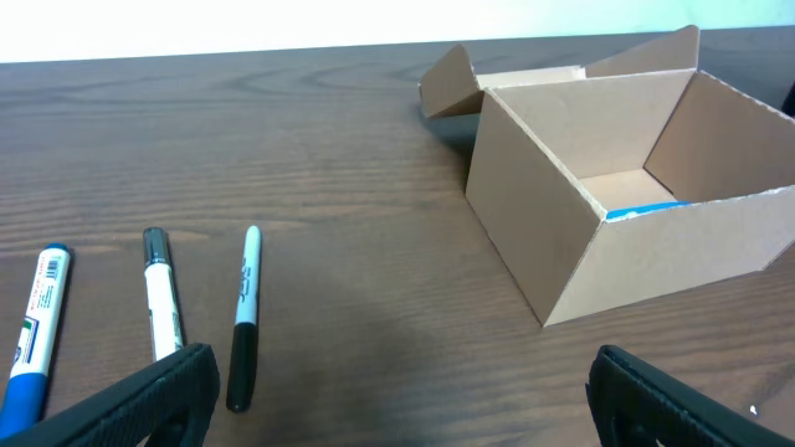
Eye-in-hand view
[request] how far left right up down to get on the blue-capped marker located at (22, 402)
(in inches) Tell me briefly.
[reply] The offset is 7.5 inches to the left and 3.9 inches down.
[request] How far ahead of the fingertips is the blue-capped marker located at (22, 402), measured along the gripper's pointing direction (inches)? Tell me briefly.
[reply] Roughly 2.8 inches ahead of the tips.
[request] Does the white marker located at (164, 316) lie closer than 10 inches to the tips of the claw? True or false?
[reply] True
[request] Is the gap between the fingertips and the box located at (647, 142) smaller than 20 inches? True or false?
[reply] True
